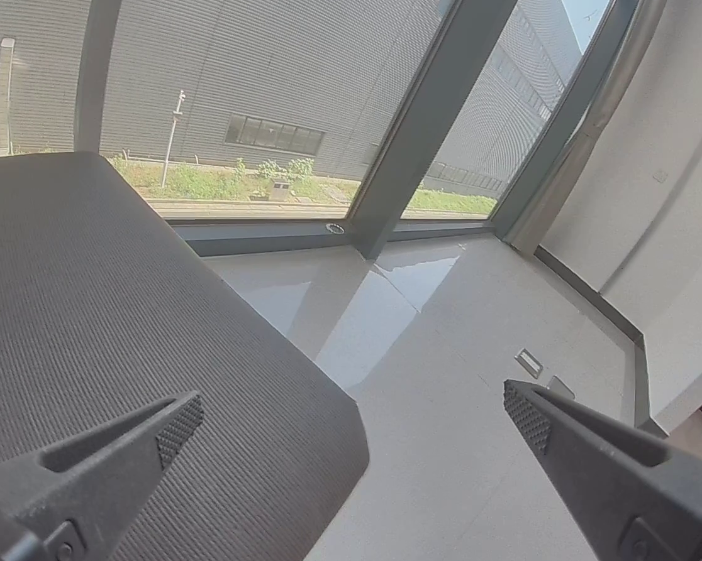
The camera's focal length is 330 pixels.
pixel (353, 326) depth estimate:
92.4 cm.
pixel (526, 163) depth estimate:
204.9 cm.
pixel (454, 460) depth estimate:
70.8 cm.
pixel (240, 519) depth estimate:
11.4 cm.
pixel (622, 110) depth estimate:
170.4 cm.
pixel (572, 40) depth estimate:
135.8 cm.
